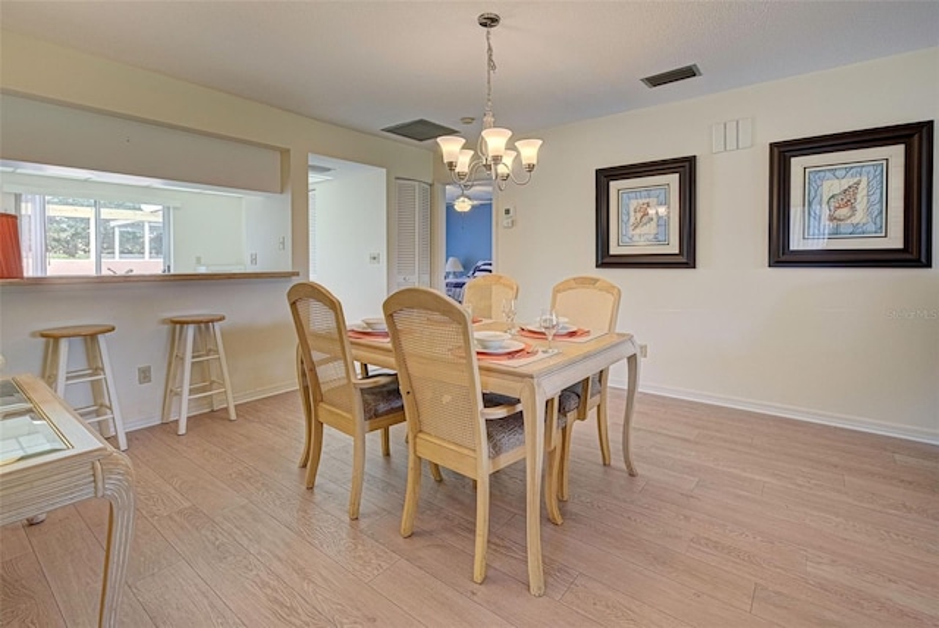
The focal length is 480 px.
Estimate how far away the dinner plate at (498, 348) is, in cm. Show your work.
Opposite edges: (476, 352), (525, 345)
Actual size ≈ 19.3 cm
Apparent size = √((525 - 476)² + (352 - 345)²) = 49 px
Distance from the camera = focal length · actual size / apparent size = 480 · 19.3 / 49 = 189.1 cm
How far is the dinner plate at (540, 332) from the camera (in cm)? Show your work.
Opposite edges: (519, 330), (578, 330)
Actual size ≈ 29.5 cm
Apparent size = 578 - 519 = 59 px
Distance from the camera = focal length · actual size / apparent size = 480 · 29.5 / 59 = 240.0 cm
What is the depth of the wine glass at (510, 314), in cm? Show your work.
Opposite edges: (509, 299), (510, 333)
Actual size ≈ 18.1 cm
Apparent size = √((510 - 509)² + (333 - 299)²) = 34 px
Distance from the camera = focal length · actual size / apparent size = 480 · 18.1 / 34 = 255.5 cm
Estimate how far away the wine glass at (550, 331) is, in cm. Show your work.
Opposite edges: (549, 309), (549, 353)
Actual size ≈ 19.0 cm
Apparent size = 353 - 309 = 44 px
Distance from the camera = focal length · actual size / apparent size = 480 · 19.0 / 44 = 207.3 cm
